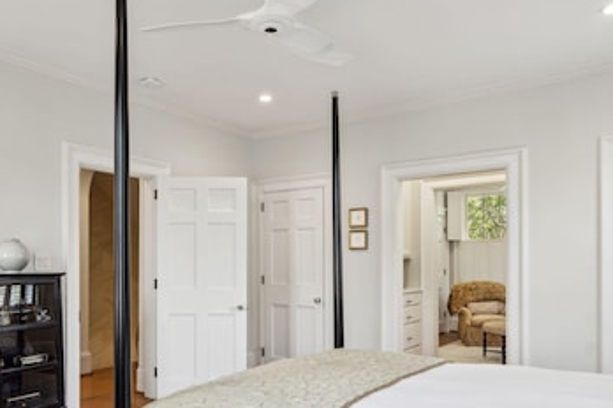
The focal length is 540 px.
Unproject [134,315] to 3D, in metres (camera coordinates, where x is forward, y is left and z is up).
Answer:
(5.75, 1.94, -1.26)

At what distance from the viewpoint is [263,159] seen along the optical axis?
227 inches

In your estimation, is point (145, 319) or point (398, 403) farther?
point (145, 319)

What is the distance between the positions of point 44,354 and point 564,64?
4067mm

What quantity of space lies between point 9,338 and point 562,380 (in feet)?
9.85

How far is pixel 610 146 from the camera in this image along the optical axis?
4.12m

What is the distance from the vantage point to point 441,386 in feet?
6.70

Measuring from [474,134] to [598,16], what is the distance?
1.33 metres

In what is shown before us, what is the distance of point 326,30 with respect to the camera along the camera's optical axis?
3404 millimetres

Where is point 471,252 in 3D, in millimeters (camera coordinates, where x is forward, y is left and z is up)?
(9483, -2718, -864)

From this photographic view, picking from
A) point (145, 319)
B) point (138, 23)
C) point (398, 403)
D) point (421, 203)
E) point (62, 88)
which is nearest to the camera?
point (398, 403)

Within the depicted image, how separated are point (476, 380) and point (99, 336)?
4.72 metres

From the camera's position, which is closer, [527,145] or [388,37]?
[388,37]

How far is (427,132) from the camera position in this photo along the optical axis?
15.9 feet

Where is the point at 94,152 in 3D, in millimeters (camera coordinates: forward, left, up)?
(3991, 1624, 392)

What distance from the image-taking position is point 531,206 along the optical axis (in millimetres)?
4336

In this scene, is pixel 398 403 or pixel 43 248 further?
pixel 43 248

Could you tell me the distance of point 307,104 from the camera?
485 centimetres

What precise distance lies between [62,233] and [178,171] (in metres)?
1.40

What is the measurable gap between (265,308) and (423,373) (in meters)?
3.41

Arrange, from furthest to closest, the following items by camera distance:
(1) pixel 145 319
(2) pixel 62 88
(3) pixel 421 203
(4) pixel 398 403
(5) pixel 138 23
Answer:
(3) pixel 421 203, (1) pixel 145 319, (2) pixel 62 88, (5) pixel 138 23, (4) pixel 398 403

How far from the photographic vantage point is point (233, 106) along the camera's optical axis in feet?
15.8

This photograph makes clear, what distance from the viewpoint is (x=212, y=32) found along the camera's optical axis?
3354 mm
